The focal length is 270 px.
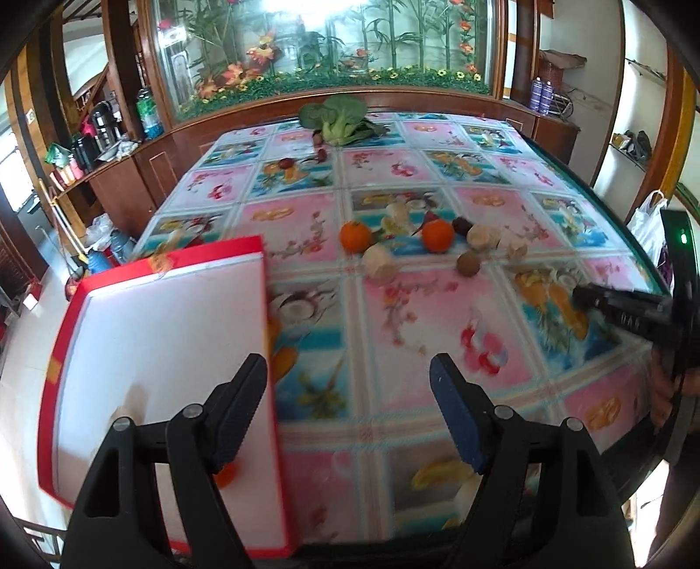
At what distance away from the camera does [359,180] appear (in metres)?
0.35

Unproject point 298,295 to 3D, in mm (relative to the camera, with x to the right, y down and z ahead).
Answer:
(-43, 6, 232)

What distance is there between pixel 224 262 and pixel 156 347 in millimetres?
109

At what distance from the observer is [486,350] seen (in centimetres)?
18.6

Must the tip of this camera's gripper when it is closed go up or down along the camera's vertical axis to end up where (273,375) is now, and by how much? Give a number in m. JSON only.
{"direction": "down", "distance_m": 0.029}

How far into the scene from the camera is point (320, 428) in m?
0.16

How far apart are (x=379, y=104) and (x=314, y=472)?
1378mm

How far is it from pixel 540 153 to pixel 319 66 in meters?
1.08

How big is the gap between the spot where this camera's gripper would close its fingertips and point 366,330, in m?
0.08

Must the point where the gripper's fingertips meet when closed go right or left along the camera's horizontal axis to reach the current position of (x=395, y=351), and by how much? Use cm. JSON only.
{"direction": "right", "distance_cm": 3.6}

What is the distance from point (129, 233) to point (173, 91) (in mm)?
888

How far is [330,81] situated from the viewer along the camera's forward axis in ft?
3.33

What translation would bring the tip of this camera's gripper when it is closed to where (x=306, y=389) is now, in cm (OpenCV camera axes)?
(-2.8, 3.5, 4.6)

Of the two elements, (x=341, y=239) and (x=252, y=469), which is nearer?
(x=252, y=469)

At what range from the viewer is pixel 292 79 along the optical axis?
1.00 m

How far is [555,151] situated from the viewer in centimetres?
109.4

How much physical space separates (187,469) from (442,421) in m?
0.15

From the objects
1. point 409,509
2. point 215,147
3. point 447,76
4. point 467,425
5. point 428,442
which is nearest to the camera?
point 467,425

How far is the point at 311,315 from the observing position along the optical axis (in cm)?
21.8

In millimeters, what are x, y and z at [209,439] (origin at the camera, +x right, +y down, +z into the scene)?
(-39, 43, 61)

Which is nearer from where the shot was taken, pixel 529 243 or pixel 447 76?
pixel 529 243

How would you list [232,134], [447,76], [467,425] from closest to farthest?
[467,425] < [232,134] < [447,76]

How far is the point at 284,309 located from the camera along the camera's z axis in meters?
0.22

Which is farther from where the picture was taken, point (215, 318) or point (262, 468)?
point (215, 318)

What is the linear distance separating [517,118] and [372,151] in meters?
1.28

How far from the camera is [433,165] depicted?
38.3 cm

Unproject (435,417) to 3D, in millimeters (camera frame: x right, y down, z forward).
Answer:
(59, 86, 157)
